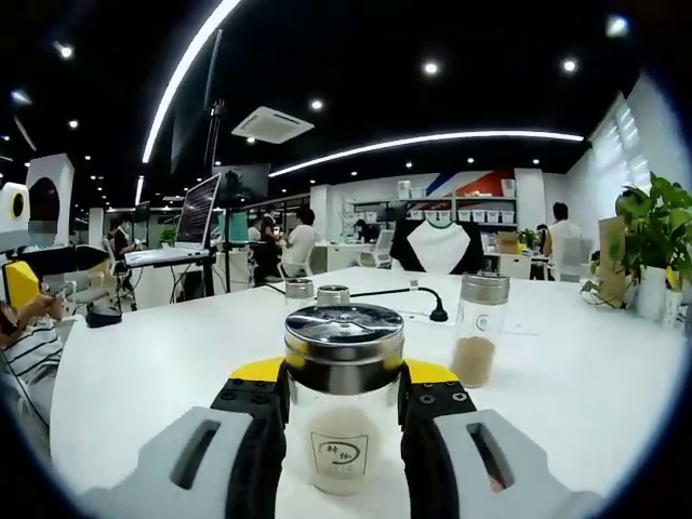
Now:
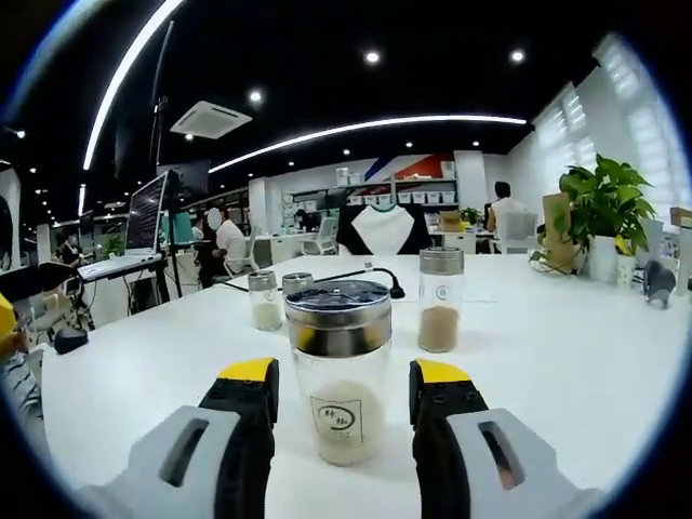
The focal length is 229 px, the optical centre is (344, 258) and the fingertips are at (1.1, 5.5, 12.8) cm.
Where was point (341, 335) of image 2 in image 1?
[346, 370]
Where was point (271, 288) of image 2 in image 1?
[308, 297]
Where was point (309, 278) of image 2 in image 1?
[345, 292]
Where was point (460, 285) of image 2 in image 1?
[501, 316]
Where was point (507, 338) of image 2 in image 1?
[543, 380]
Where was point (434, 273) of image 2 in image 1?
[475, 301]
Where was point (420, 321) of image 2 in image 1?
[455, 351]
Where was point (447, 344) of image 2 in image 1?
[480, 379]
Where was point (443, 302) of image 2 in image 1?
[482, 332]
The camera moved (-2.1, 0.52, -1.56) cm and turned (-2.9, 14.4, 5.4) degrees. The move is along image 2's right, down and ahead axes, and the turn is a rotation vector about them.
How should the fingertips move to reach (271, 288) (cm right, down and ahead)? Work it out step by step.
Same point in image 1: (308, 297)
Lens distortion: too large to triangulate
Depth ≈ 33.0 cm
Right of the camera ≈ -10.9 cm
Down from the camera ≈ 4.4 cm
Offset = (right, down, depth) − fingertips = (-10.9, 4.4, 33.0) − (1.1, 5.5, 12.8) = (-12.0, -1.1, 20.2) cm
Is that point where the fingertips would close? no
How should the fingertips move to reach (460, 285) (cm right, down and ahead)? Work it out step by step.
Same point in image 1: (501, 316)
Lens distortion: too large to triangulate
Depth ≈ 23.5 cm
Right of the camera ≈ 13.1 cm
Down from the camera ≈ 3.1 cm
Offset = (right, down, depth) − fingertips = (13.1, 3.1, 23.5) − (1.1, 5.5, 12.8) = (12.0, -2.4, 10.7) cm
Is that point where the fingertips would close? no
